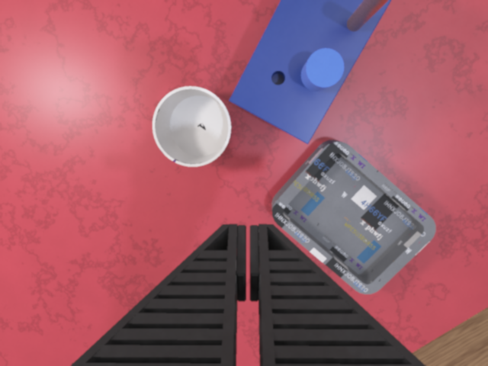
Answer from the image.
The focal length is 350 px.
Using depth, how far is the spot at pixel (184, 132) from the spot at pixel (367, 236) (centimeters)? 17cm
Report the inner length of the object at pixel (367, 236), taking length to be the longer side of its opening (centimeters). 9cm
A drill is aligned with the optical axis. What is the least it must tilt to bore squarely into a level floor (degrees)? 11°
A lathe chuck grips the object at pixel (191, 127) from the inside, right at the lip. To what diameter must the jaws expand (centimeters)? 5cm
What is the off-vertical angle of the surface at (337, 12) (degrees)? 90°
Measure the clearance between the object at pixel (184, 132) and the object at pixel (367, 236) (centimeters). 5cm
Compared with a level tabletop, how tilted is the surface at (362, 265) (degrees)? 0°
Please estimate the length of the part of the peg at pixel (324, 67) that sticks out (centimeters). 3cm
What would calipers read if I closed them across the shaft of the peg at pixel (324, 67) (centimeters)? 2cm
